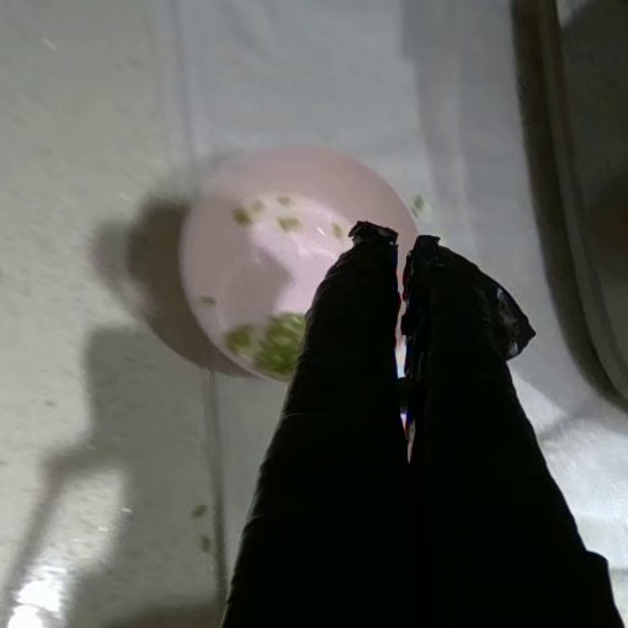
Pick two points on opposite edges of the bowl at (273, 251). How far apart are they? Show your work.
Actual size ≈ 11.4 cm
Opposite edges: (202, 326), (358, 163)
Apparent size = √((358 − 202)² + (326 − 163)²) = 226 px
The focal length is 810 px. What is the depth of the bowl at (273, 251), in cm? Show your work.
Distance from the camera = focal length × actual size ÷ apparent size = 810 × 11.4 ÷ 226 = 40.9 cm
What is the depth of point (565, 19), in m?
0.419
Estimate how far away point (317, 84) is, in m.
0.460
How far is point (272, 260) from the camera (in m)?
0.428
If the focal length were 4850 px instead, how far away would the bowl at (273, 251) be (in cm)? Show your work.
Distance from the camera = focal length × actual size ÷ apparent size = 4850 × 11.4 ÷ 226 = 244.6 cm
